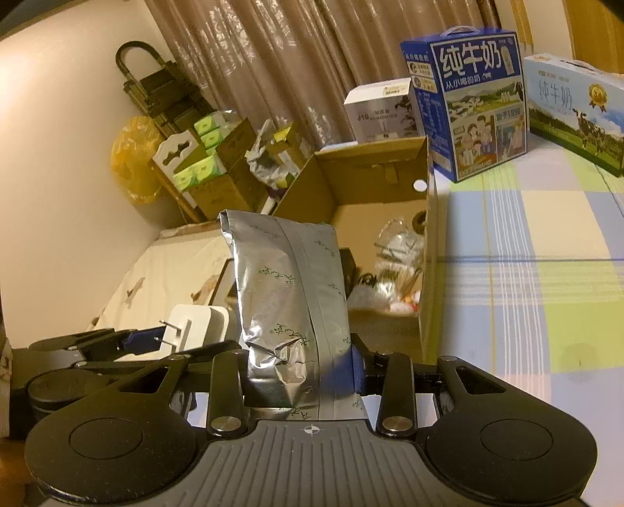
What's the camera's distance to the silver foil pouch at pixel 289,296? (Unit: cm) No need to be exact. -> 12 centimetres
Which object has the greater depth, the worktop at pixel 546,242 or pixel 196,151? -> Pixel 196,151
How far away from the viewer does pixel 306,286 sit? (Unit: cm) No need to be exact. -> 13 centimetres
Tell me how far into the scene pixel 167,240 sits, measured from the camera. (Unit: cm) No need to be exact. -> 150 centimetres
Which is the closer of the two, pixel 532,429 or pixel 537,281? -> Pixel 532,429
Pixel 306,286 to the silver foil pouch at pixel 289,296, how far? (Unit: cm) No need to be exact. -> 1 centimetre
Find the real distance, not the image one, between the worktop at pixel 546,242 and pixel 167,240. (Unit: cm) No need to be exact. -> 166 centimetres
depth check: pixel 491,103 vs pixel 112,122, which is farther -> Pixel 112,122
